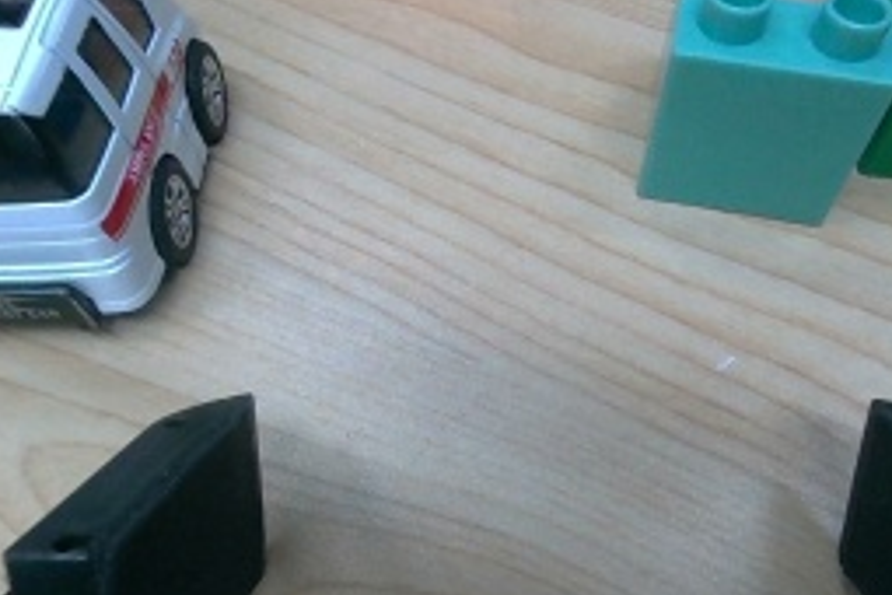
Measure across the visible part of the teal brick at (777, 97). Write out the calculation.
True size ≈ 3.2 cm
Opposite edges: (663, 78), (883, 115)
Size in pixels = √((883 − 663)² + (115 − 78)²) = 223 px
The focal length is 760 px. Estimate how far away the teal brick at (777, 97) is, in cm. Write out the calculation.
Depth = focal length × true size ÷ size in pixels = 760 × 3.2 ÷ 223 = 10.9 cm
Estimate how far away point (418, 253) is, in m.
0.126
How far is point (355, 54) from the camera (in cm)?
15.0
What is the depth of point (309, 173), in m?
0.135
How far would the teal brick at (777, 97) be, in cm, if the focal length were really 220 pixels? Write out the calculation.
Depth = focal length × true size ÷ size in pixels = 220 × 3.2 ÷ 223 = 3.2 cm
